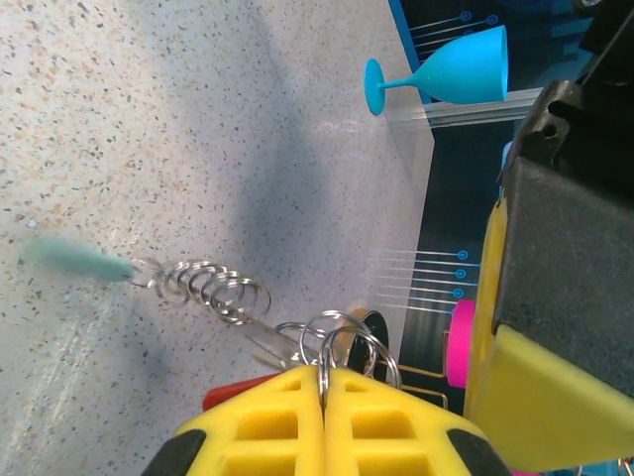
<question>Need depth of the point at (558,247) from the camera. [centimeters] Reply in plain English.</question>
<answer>Roughly 7.6 centimetres from the viewpoint.</answer>
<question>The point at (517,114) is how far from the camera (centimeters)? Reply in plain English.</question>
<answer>Roughly 76.9 centimetres.</answer>
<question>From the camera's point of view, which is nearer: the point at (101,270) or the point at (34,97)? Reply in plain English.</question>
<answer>Should be the point at (34,97).</answer>
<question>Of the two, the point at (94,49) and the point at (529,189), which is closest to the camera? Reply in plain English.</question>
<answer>The point at (529,189) is nearer the lens.</answer>
